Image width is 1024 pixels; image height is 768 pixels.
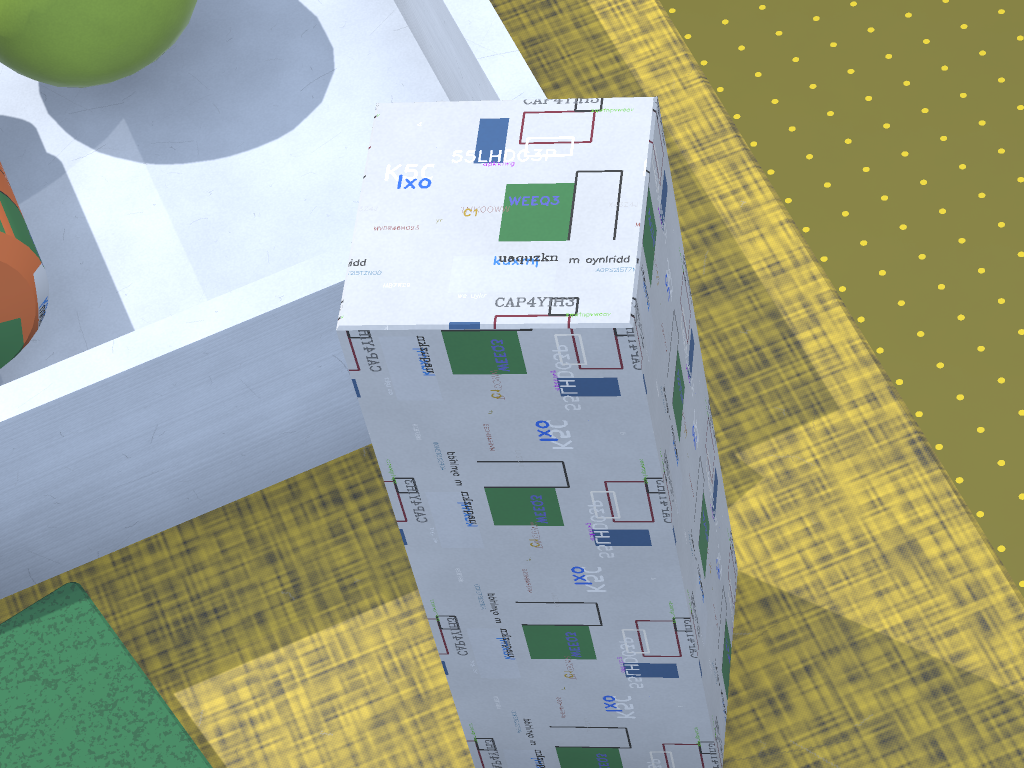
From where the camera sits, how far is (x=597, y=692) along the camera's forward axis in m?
0.824

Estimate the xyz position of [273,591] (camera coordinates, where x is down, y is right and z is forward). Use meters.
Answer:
(0.061, -0.070, 0.917)

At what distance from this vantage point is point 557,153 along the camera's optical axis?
0.730 meters

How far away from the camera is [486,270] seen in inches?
28.02

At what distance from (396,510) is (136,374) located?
5.68 inches

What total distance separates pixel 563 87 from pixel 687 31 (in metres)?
0.870

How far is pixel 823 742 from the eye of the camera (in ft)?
2.814

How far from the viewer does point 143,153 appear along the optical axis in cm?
102.8

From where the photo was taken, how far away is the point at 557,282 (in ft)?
2.318

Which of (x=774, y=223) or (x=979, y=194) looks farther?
(x=979, y=194)

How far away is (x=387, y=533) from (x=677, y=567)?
17.0 cm

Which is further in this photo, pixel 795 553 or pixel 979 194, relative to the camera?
pixel 979 194

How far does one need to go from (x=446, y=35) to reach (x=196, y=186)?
10.4 cm

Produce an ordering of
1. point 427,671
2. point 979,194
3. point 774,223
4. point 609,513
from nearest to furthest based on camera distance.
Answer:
point 609,513, point 427,671, point 774,223, point 979,194

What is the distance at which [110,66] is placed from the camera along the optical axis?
1.017 meters

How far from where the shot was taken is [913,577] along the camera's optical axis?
886 mm

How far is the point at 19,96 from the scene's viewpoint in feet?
3.456

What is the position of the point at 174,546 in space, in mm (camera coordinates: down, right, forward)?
(49, -101, 932)

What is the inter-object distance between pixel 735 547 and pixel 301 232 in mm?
189

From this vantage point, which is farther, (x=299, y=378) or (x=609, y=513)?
(x=299, y=378)

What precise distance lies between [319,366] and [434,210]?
192mm

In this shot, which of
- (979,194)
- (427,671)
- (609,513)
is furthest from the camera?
(979,194)

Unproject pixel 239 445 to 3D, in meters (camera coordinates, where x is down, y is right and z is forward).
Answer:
(0.018, -0.081, 0.921)
